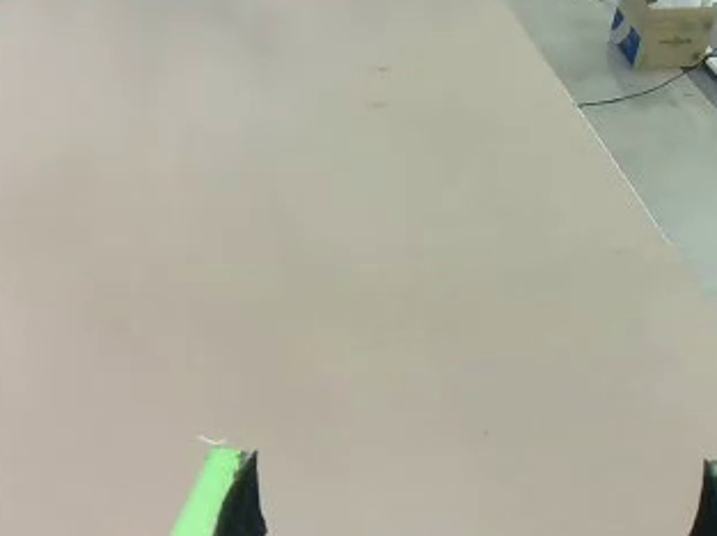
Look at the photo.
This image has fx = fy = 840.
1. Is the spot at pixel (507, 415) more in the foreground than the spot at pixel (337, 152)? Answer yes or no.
Yes
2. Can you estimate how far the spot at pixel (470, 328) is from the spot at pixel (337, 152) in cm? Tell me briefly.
About 22.0 centimetres.
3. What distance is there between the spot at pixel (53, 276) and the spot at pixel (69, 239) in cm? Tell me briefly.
My estimate is 4.0 centimetres.
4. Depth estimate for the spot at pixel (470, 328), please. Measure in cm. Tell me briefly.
Estimated at 55.9 centimetres.
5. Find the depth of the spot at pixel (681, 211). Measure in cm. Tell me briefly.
Roughly 181.1 centimetres.
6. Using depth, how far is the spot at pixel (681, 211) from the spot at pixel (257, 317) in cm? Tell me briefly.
~147.5 centimetres
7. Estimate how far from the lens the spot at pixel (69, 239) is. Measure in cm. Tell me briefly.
66.7 centimetres from the camera.
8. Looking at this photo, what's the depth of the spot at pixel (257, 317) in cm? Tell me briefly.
58.8 centimetres from the camera.
